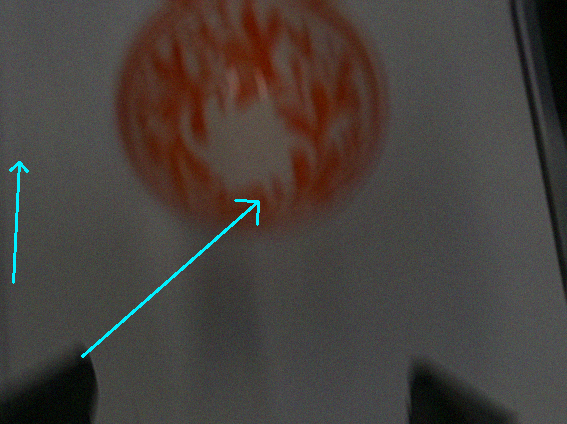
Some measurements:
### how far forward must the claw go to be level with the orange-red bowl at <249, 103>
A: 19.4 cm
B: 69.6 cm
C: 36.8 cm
A: 19.4 cm

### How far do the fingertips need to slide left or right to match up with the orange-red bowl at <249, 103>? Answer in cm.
left: 1.0 cm

